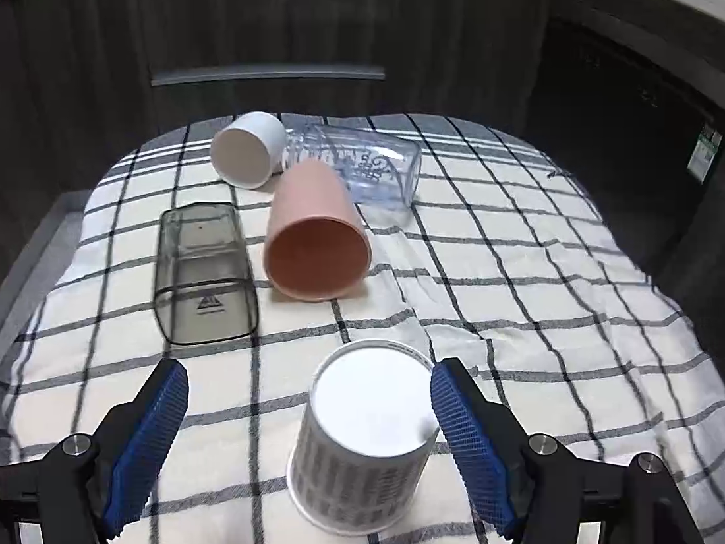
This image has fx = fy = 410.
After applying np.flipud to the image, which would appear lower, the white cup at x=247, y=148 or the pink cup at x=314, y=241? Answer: The white cup.
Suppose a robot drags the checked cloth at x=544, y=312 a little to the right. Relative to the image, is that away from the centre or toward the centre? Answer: Away from the centre.
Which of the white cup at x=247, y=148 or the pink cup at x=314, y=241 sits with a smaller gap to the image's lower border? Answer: The pink cup.
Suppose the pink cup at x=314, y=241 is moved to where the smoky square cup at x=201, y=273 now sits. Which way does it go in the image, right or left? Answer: Left.
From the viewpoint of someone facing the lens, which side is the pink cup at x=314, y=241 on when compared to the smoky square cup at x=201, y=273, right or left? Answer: Left.
